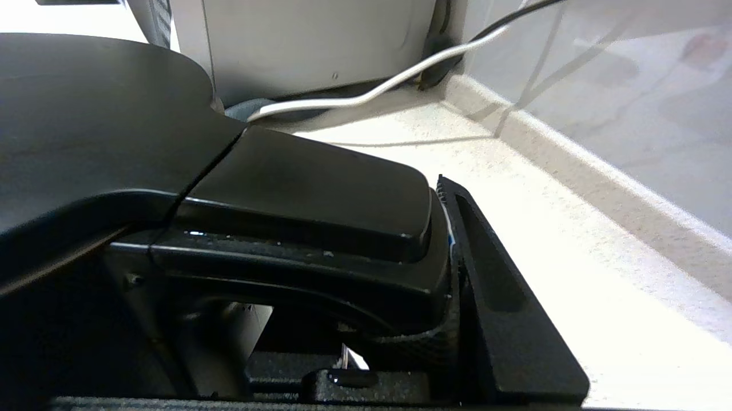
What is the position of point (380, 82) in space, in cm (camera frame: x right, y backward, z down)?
(1.9, -55.8, -19.2)

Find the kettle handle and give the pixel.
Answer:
(309, 199)

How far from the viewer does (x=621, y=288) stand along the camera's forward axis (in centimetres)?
34.6

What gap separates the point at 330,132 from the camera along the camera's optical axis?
47.9 cm

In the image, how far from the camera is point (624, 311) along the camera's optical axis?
32.7 cm

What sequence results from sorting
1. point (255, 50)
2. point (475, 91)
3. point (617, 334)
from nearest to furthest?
point (617, 334)
point (255, 50)
point (475, 91)

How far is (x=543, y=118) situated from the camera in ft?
1.575

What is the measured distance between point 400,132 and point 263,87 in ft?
0.620

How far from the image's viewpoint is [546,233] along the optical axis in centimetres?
39.1

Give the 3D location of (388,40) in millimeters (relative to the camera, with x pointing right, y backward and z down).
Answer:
(29, -516, -238)

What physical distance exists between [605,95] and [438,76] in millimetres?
243

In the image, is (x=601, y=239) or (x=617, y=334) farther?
(x=601, y=239)

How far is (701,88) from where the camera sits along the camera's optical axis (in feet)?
1.105

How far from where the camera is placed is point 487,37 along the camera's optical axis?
42.3 centimetres

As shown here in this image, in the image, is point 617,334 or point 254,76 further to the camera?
point 254,76

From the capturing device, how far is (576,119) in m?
0.443

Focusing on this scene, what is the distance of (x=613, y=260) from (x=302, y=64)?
1.316 ft

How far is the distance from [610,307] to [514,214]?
12.8 cm
